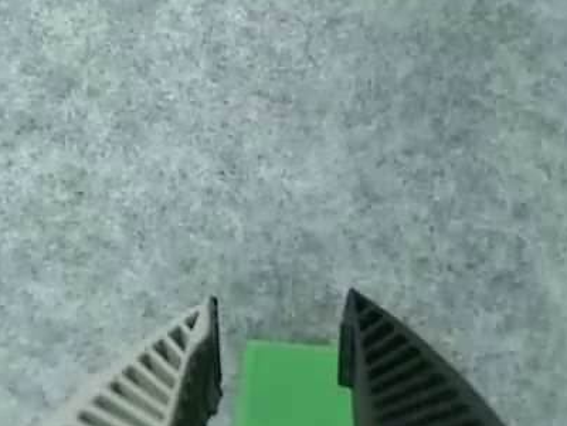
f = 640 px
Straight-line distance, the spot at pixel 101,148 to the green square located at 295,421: 8cm.
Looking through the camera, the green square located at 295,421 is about 15cm away.
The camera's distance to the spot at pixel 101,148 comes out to 16cm.
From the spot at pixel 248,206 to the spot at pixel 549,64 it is 9cm.
